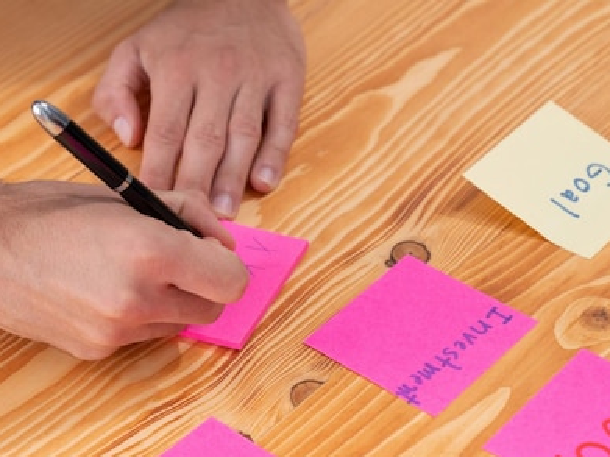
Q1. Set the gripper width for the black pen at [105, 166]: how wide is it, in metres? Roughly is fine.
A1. 0.01m.

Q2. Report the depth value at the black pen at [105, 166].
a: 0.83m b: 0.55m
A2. a

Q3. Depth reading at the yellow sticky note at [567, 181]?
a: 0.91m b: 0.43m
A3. a

